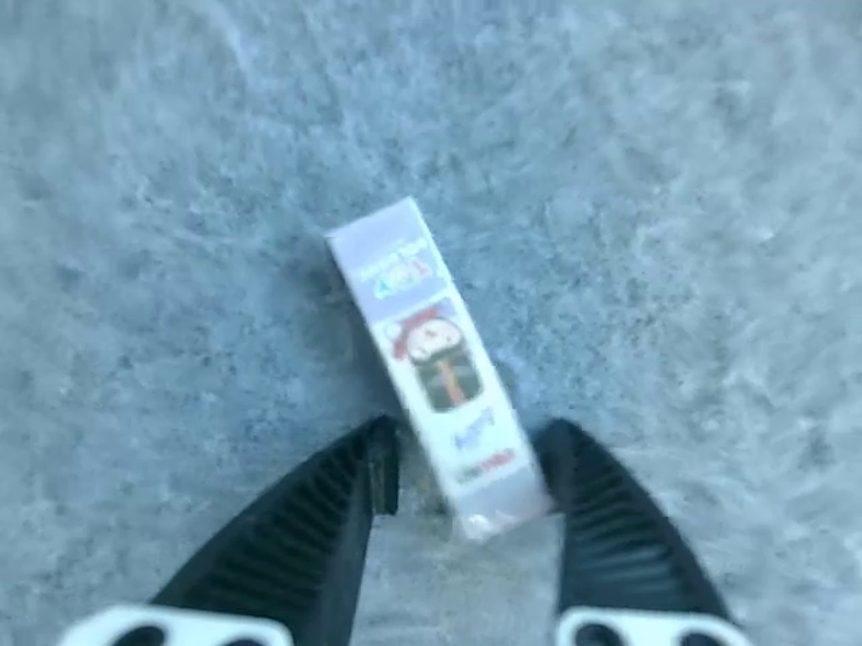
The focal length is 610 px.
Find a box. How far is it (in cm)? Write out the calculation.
Pixel: (447, 384)
Edge pixels: (369, 215), (512, 525)
Apparent size = √((512 − 369)² + (525 − 215)²) = 341 px
Actual size ≈ 5.8 cm
Depth = focal length × actual size ÷ apparent size = 610 × 5.8 ÷ 341 = 10.4 cm
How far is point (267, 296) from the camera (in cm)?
11.1
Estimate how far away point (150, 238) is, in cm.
10.9
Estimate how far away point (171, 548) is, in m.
0.11
